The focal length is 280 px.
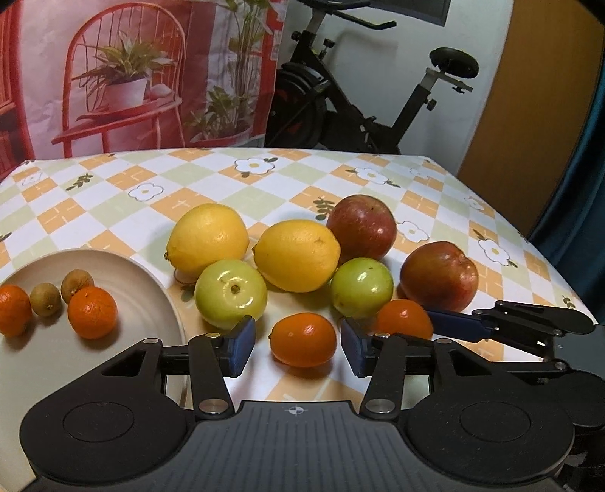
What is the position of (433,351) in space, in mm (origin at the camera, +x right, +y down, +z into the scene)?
(51, 35, 92)

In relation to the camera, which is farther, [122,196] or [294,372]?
[122,196]

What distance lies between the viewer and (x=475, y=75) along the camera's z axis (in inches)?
29.53

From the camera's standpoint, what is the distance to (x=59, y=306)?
15.7 cm

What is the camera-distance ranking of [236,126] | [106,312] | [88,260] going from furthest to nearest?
[236,126] → [88,260] → [106,312]

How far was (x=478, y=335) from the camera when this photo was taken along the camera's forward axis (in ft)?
0.516

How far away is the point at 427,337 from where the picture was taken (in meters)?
0.167

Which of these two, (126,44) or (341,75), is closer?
(126,44)

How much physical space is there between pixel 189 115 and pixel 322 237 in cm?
91.1

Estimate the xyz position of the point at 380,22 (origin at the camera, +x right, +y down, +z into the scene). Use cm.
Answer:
(41.5, -115.0, 98.9)

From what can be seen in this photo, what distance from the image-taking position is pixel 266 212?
0.302 m

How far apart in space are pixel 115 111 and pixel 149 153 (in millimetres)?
446

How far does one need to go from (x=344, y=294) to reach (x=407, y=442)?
14.9 cm

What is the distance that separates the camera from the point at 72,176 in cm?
30.7

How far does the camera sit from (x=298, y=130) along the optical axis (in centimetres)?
127.8

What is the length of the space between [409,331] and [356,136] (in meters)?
1.138

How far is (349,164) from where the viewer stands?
0.442 meters

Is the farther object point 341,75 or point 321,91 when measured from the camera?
point 341,75

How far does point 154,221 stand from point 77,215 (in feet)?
0.343

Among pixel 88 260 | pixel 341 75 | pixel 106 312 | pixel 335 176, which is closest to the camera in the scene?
pixel 106 312

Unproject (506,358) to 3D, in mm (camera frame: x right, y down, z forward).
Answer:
(195, 95, 196)

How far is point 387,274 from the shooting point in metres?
0.201

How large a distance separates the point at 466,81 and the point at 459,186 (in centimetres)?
94.6
